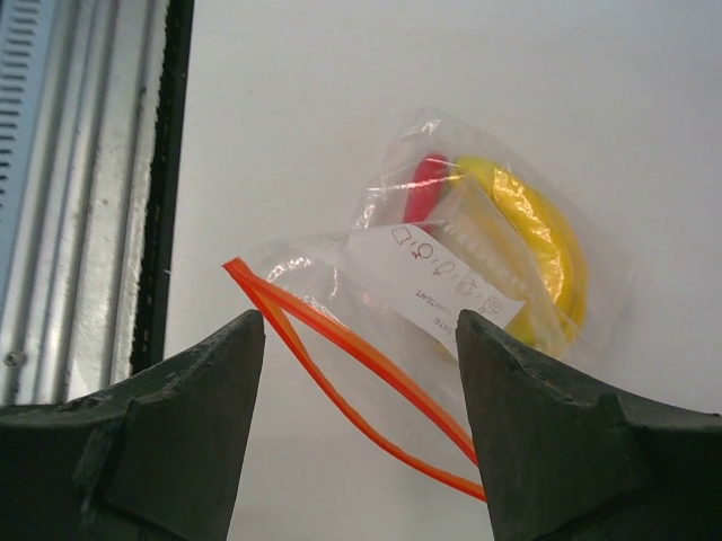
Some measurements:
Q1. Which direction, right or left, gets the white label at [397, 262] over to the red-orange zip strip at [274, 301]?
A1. Left.

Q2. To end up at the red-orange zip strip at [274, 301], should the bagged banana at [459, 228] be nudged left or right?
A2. Left.

